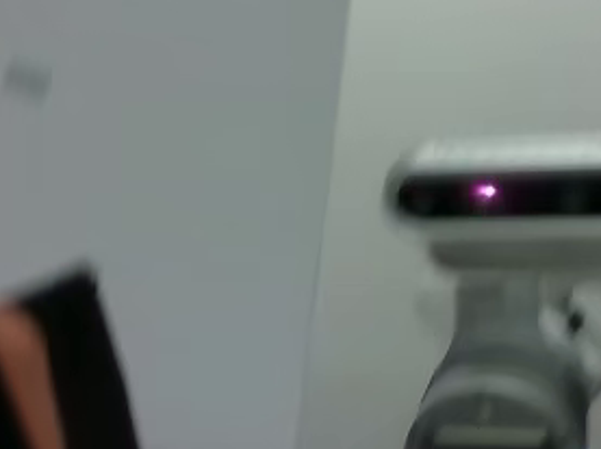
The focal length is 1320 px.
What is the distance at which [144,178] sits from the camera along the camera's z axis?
2.793 ft

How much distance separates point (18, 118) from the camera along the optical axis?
0.855 m

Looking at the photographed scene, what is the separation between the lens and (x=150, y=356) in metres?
0.851

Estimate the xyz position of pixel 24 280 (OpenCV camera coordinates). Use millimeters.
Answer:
(-179, 37, 855)

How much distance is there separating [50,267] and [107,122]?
10.1cm

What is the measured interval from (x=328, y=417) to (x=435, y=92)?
0.420 metres

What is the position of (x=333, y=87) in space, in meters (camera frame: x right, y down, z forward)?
(0.021, -0.088, 0.849)

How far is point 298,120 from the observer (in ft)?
2.783

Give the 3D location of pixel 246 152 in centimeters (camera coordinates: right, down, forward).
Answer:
(-3.5, -4.6, 84.9)

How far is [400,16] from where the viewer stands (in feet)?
5.100

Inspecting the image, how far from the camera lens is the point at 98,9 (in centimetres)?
85.3

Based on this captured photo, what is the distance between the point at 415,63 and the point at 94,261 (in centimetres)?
78.7

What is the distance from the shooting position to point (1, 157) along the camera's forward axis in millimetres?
856

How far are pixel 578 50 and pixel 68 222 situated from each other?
87.7cm

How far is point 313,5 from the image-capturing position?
0.848 metres

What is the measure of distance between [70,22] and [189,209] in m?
0.146

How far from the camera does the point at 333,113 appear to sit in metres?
0.849
